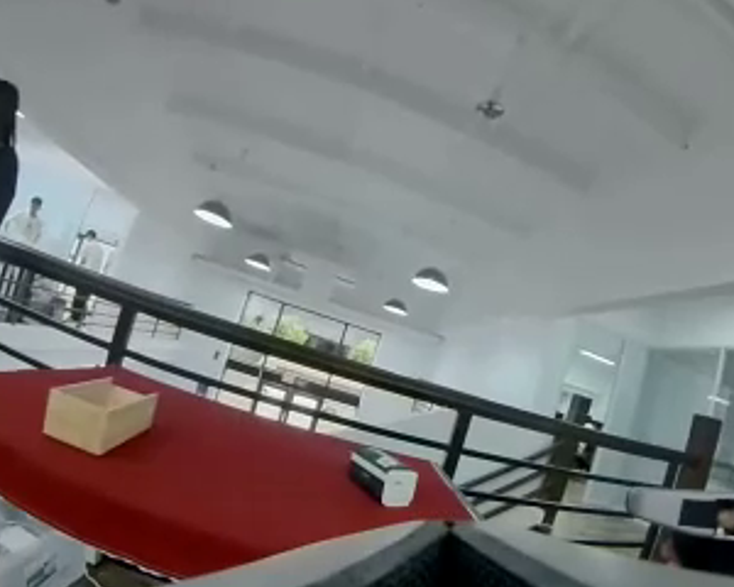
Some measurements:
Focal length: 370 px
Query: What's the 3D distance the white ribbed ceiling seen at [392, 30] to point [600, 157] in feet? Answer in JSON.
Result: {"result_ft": 7.8}
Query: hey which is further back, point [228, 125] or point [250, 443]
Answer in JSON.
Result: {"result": "point [228, 125]"}
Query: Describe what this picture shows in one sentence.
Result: A tilted view shows a red-topped table holding an open light wooden box and a small black and white object, next to a dark railing in a large white hall with hanging lamps and a few people in the background.
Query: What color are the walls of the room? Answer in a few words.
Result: Mostly white.
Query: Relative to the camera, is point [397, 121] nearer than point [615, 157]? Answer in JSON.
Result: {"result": false}
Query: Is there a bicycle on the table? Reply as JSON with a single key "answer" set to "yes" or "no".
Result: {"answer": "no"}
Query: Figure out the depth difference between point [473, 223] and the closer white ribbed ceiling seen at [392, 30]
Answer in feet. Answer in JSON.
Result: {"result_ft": 7.7}
